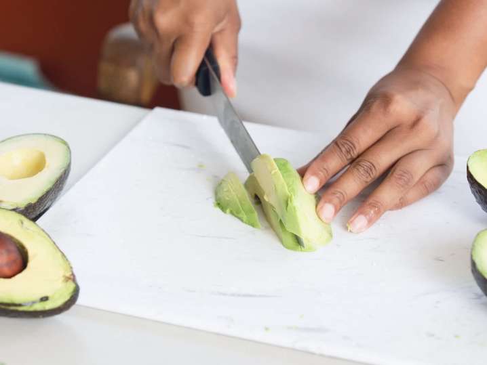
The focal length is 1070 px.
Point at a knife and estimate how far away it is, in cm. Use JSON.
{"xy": [227, 112], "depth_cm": 79.6}
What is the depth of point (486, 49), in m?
0.813
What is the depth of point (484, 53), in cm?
81.5
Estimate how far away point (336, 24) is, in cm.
94.9
